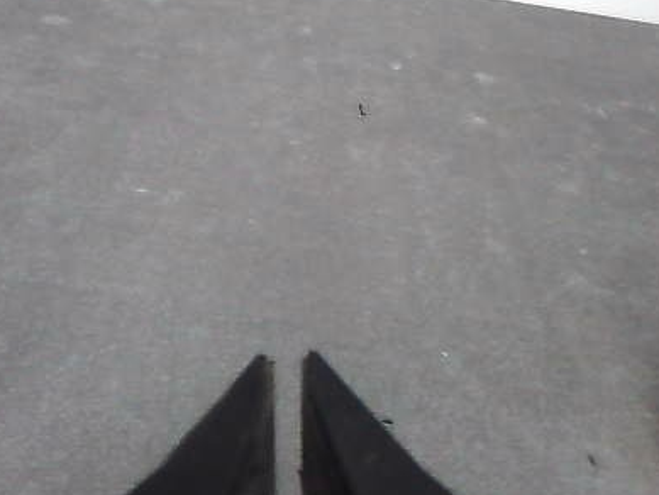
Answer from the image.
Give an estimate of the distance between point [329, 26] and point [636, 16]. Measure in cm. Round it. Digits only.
32

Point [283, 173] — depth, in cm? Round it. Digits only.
40

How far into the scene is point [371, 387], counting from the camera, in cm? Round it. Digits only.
29

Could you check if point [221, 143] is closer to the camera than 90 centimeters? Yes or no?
yes

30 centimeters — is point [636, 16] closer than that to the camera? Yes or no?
no

